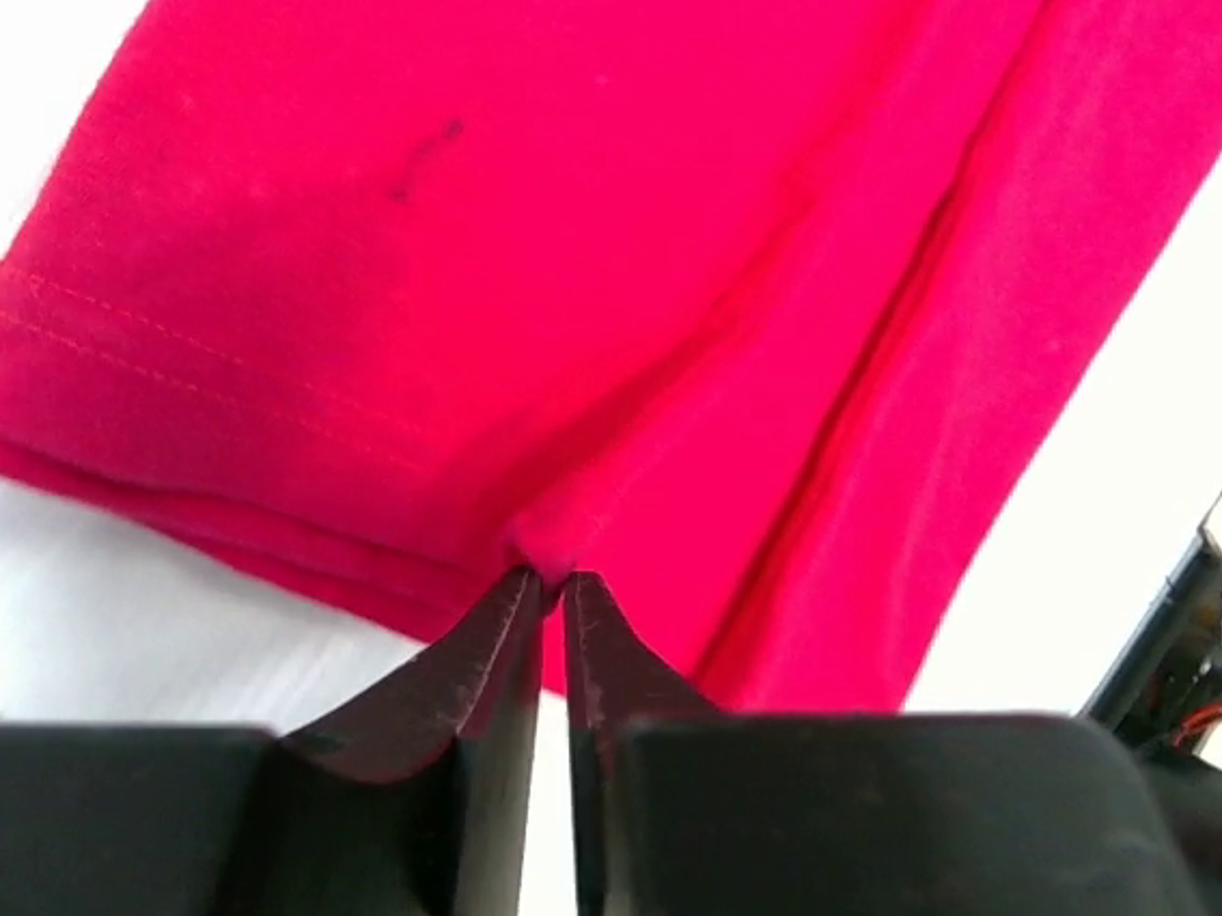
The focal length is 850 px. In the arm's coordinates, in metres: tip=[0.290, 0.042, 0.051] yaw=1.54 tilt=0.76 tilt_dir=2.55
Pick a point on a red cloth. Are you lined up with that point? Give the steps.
Red cloth: at (692, 283)
Going straight down, the gripper lands at: (511, 553)
Error right in the image ≈ 0.042 m
Error up in the image ≈ 0.051 m
Image right, in the arm's axes = (cos(yaw), sin(yaw)) = (cos(1.54), sin(1.54)) = (0.031, 1.000)
Image up, in the arm's axes = (-sin(yaw), cos(yaw)) = (-1.000, 0.031)
Move = error right * image right + error up * image up = 0.042 * (0.031, 1.000) + 0.051 * (-1.000, 0.031) = (-0.050, 0.044) m
Goal = tip + move = (0.290, 0.042) + (-0.050, 0.044) = (0.240, 0.086) m
Length of the move = sqrt((-0.050)^2 + 0.044^2) = 0.067 m
Lined up (within 0.02 m)? 0.067 >= 0.02, so no
